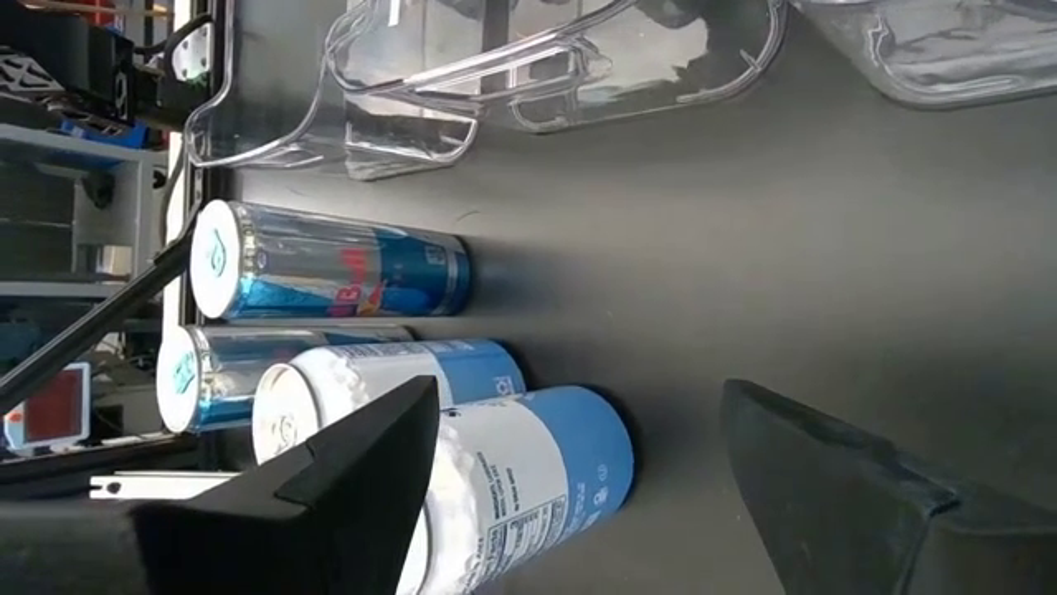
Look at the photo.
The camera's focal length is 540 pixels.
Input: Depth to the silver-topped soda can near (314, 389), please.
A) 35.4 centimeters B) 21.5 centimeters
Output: B)
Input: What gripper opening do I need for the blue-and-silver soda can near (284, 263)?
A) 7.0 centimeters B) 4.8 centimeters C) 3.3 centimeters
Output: B)
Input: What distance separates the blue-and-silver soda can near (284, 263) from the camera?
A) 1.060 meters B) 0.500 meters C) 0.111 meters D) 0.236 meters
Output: D)
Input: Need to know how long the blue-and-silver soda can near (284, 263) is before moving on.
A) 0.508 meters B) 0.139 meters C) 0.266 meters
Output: B)
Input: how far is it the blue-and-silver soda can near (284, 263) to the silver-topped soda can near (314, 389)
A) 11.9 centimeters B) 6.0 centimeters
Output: B)
